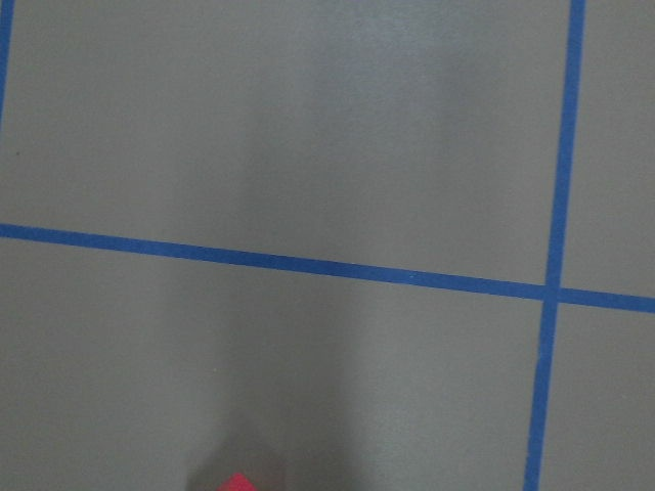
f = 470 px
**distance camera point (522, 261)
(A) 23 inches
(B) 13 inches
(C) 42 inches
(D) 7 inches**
B

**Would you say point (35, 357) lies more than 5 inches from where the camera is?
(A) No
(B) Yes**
B

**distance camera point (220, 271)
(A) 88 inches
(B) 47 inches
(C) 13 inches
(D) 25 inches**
C

